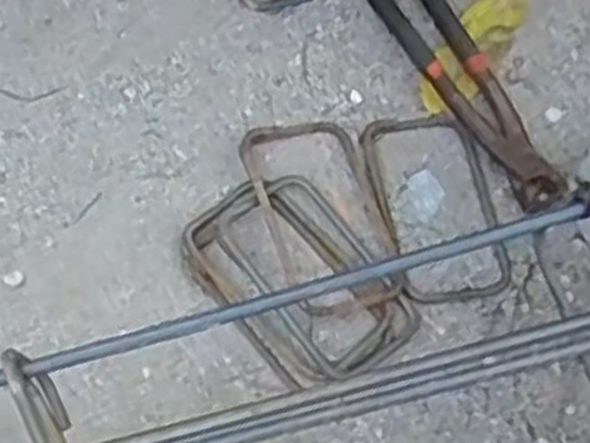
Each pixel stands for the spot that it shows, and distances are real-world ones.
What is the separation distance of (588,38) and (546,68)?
0.123 feet

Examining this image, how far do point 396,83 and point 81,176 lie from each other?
207 millimetres

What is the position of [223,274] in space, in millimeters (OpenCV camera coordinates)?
(-41, 30, 550)

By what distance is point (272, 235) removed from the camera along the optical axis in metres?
0.556

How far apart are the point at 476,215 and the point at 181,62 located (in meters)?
0.203

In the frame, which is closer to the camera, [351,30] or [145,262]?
[145,262]

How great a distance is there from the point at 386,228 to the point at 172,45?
0.572 ft

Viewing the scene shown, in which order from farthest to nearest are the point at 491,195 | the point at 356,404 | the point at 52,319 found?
the point at 491,195
the point at 52,319
the point at 356,404

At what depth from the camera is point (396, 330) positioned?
56.1cm

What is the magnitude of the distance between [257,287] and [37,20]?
8.73 inches

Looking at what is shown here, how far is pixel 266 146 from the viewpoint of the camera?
59.0 centimetres

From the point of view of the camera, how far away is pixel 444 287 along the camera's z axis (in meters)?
0.578

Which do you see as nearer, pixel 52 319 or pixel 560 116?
pixel 52 319

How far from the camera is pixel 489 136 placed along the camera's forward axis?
60.2 centimetres

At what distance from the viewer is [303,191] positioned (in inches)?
22.70

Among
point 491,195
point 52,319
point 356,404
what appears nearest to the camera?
point 356,404

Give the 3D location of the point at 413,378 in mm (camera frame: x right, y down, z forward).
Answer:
(44, 59, 368)

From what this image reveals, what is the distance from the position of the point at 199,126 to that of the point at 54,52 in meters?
0.103

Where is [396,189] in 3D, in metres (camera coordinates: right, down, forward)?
(0.062, -0.019, 0.599)

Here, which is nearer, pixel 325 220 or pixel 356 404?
pixel 356 404

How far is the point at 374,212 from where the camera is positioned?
582 millimetres

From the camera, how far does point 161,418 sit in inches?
20.95

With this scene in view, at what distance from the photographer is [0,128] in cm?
58.2
